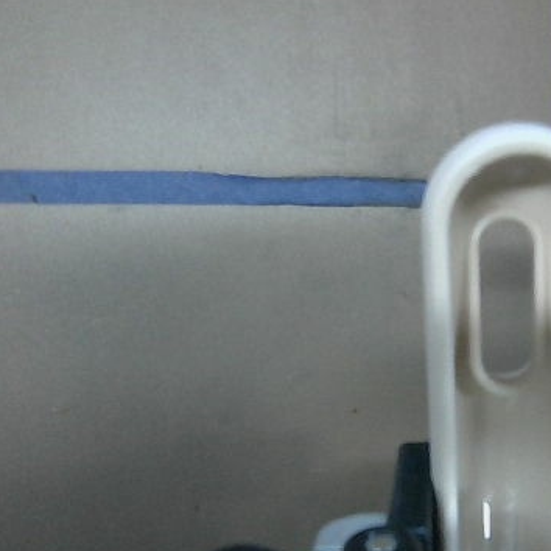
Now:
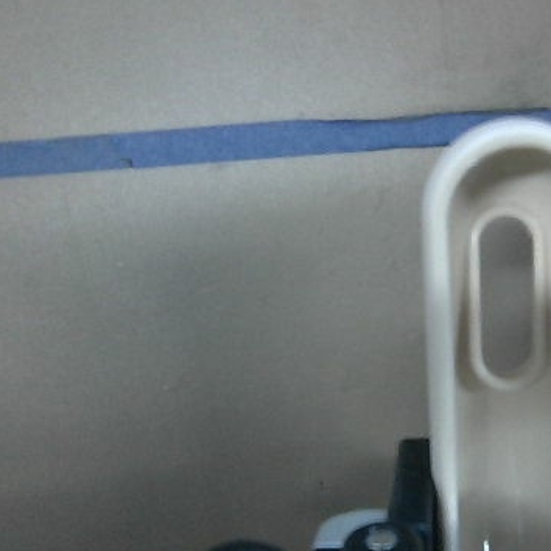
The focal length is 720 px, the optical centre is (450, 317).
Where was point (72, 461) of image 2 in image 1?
out of view
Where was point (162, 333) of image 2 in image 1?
[54, 359]
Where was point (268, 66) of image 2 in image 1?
[171, 120]
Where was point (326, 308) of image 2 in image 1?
[210, 346]
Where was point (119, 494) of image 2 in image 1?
[2, 506]
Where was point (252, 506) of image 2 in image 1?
[129, 524]
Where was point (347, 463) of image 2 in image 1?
[221, 489]
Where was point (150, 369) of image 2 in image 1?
[40, 392]
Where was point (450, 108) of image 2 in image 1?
[337, 172]
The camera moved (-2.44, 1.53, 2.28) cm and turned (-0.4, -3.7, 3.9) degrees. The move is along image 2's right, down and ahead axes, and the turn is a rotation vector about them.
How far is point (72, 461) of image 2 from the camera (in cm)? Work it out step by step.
Match in image 1: out of view, so can't triangulate
Depth by eye: about 21.7 cm
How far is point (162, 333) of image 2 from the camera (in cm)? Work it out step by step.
Match in image 1: (54, 359)
Lens distortion: small
Without the rotation = (54, 359) rotated by (0.4, 3.7, -3.9) degrees = (116, 377)
Parallax in x = 116 - 162 = -46 px
Pixels from centre = 116 - 450 = -334 px
Depth = (focal length * move right - pixels from centre * move ahead) / parallax = (720 * (-2.44) - (-334) * 2.28) / (-46) = (-1756.8 - (-761.52)) / (-46) = -995.28 / (-46) = 21.6 cm
